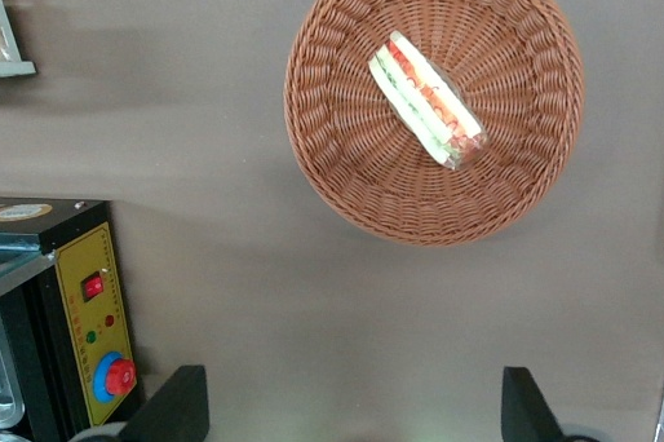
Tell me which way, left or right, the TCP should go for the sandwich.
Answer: right
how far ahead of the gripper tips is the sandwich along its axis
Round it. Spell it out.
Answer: thirty-one centimetres
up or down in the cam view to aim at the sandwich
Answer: up
